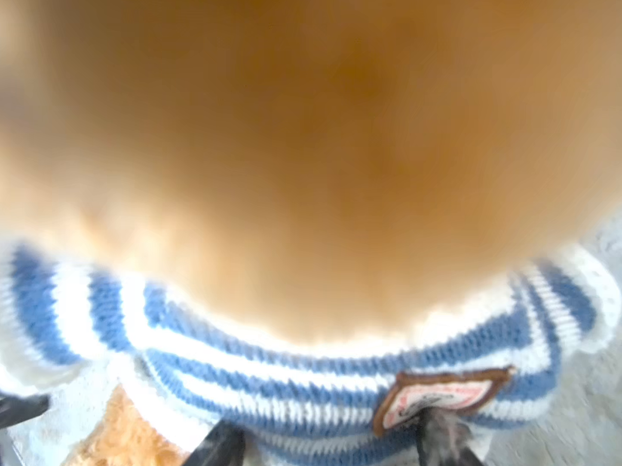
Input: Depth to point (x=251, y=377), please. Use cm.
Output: about 7.5 centimetres
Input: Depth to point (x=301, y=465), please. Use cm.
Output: about 8.0 centimetres
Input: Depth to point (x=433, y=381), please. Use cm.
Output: about 7.2 centimetres
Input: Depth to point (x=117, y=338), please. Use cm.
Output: about 7.9 centimetres
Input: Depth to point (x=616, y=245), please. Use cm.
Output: about 12.4 centimetres
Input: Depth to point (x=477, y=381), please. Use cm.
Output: about 7.2 centimetres
